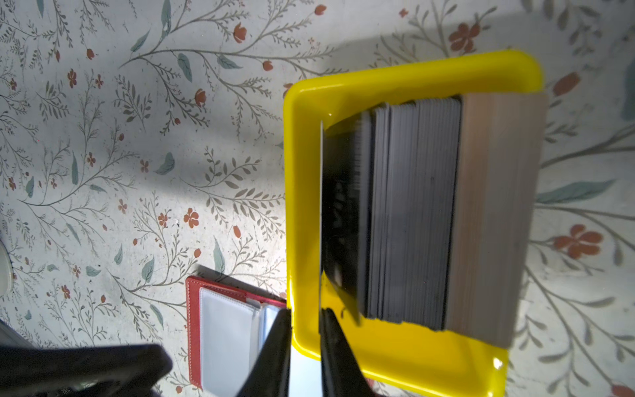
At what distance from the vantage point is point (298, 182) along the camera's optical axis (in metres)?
0.112

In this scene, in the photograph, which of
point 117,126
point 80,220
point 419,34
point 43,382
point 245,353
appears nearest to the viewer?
point 43,382

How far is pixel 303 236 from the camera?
0.118 metres

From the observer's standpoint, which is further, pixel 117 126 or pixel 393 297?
pixel 117 126

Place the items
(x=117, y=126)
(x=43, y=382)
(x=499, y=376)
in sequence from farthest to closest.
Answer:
(x=117, y=126) > (x=499, y=376) > (x=43, y=382)

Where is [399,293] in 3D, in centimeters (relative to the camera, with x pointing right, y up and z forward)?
(3.8, -3.9, 9.1)

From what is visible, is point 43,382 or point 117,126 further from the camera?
point 117,126

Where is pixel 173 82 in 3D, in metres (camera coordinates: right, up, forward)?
(-0.108, 0.085, 0.181)

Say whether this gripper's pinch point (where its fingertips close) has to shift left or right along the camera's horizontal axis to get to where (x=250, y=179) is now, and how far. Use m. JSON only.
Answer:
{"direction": "left", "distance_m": 0.041}

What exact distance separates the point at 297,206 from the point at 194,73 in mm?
138

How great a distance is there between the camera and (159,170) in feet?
0.654

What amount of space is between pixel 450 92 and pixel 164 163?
0.695ft

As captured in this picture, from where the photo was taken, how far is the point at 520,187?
2.91 inches

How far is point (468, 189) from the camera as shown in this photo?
79mm

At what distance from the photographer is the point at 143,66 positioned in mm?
191

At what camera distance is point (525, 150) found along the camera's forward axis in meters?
0.072

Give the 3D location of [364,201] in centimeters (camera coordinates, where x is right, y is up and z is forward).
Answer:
(2.4, -0.3, 9.3)

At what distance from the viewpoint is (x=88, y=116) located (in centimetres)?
22.8

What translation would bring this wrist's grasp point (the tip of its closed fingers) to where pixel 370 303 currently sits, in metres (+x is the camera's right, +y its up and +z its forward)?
(0.029, 0.006, 0.002)

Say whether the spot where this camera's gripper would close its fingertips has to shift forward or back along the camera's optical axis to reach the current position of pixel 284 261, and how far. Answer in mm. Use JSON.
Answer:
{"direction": "forward", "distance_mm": 70}

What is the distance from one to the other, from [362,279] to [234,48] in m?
0.163

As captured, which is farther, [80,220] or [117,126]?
[80,220]

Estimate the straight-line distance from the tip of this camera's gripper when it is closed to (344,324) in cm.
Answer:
4.8

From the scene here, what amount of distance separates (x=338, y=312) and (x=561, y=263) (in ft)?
0.371

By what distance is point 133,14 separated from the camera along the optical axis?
18.8 centimetres

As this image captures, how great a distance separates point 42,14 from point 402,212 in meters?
0.396

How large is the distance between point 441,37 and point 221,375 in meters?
0.272
